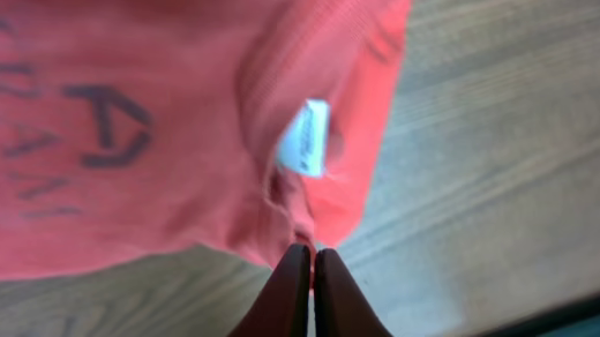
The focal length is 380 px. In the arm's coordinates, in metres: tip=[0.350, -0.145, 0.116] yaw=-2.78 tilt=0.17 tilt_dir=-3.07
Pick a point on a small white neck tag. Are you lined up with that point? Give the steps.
Small white neck tag: pixel (302, 148)
Spot straight below the gripper: (289, 144)
Offset right in the image ≈ 0.005 m
Offset up in the image ≈ -0.001 m
Image right, in the arm's axes = (cos(yaw), sin(yaw)) = (cos(-2.78), sin(-2.78)) = (-0.935, -0.354)
Image up, in the arm's axes = (-sin(yaw), cos(yaw)) = (0.354, -0.935)
Move = offset right × image right + offset up × image up = 0.005 × (-0.935, -0.354) + (-0.001) × (0.354, -0.935) = (-0.005, -0.001) m
Goal = tip + move = (0.350, -0.145) + (-0.005, -0.001) = (0.345, -0.146) m
Distance to move = √((-0.005)² + (-0.001)²) = 0.005 m
Lined up (within 0.02 m)? 0.005 < 0.02, so yes
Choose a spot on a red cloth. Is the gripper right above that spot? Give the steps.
Red cloth: pixel (148, 37)
Spot straight below the gripper: (289, 144)
Offset right in the image ≈ -0.047 m
Offset up in the image ≈ 0.041 m
Image right, in the arm's axes = (cos(yaw), sin(yaw)) = (cos(-2.78), sin(-2.78)) = (-0.935, -0.354)
Image up, in the arm's axes = (-sin(yaw), cos(yaw)) = (0.354, -0.935)
Move = offset right × image right + offset up × image up = -0.047 × (-0.935, -0.354) + 0.041 × (0.354, -0.935) = (0.058, -0.022) m
Goal = tip + move = (0.350, -0.145) + (0.058, -0.022) = (0.408, -0.167) m
Distance to move = √(0.058² + (-0.022)²) = 0.062 m
Lined up (within 0.02 m)? 0.062 ≥ 0.02, so no
